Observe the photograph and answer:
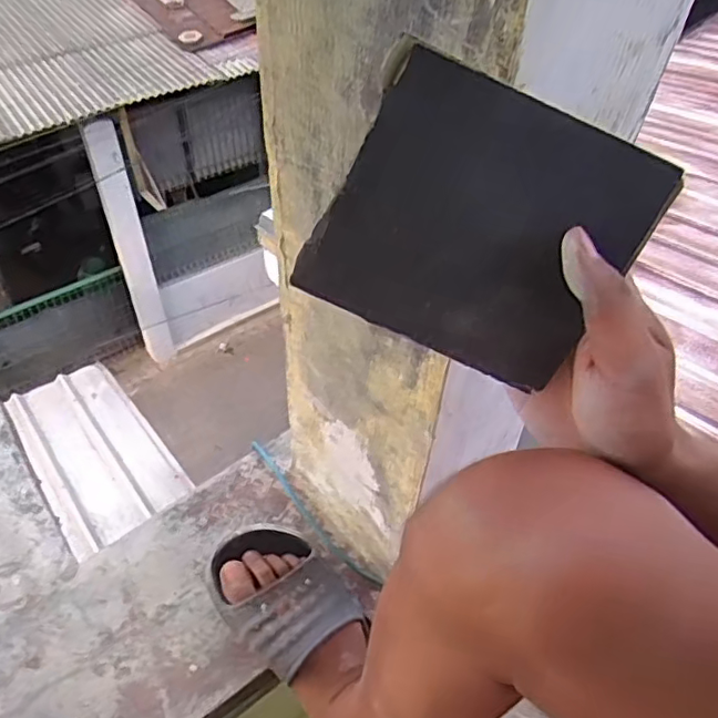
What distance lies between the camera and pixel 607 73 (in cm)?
30.9

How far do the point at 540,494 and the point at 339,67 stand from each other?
246mm

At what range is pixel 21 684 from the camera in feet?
1.951

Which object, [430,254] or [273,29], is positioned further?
[273,29]

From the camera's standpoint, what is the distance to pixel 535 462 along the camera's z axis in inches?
11.07

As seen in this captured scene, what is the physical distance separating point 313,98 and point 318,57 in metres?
0.028

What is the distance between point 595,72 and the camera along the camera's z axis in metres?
0.302

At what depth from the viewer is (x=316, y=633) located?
563 mm

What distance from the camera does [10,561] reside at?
0.674 metres

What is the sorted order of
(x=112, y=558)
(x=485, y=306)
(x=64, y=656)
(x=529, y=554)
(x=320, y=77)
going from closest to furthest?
(x=529, y=554) < (x=485, y=306) < (x=320, y=77) < (x=64, y=656) < (x=112, y=558)

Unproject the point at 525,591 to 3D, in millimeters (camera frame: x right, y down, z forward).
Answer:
(66, 92, 248)

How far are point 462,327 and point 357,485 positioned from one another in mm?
365

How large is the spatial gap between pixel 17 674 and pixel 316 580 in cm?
30.2

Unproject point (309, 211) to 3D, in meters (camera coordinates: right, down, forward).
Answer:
(-0.035, -0.105, 0.442)

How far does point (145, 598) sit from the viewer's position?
2.128ft

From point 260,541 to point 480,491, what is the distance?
396 mm

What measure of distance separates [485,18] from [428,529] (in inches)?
8.78

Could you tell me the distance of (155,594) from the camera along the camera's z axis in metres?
0.652

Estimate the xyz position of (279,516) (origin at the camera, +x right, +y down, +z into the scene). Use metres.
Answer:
(-0.091, 0.181, 0.715)

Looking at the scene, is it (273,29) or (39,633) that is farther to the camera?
(39,633)

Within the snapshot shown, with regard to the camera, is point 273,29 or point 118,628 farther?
point 118,628

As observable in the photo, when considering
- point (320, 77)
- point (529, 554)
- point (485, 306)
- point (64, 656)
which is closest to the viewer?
point (529, 554)

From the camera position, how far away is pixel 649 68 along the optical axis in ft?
1.086
